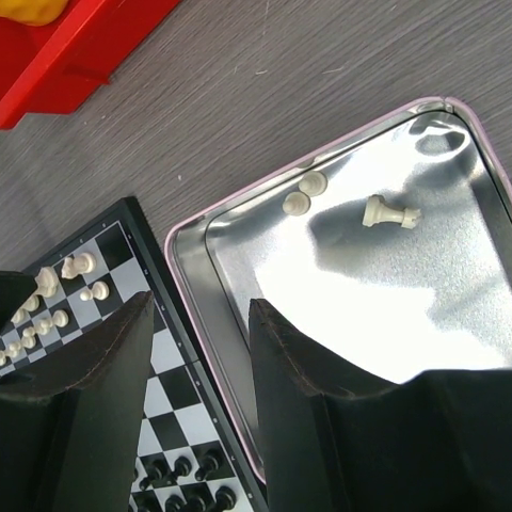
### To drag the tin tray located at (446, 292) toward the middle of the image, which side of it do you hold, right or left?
left

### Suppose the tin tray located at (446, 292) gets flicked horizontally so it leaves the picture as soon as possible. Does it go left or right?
right

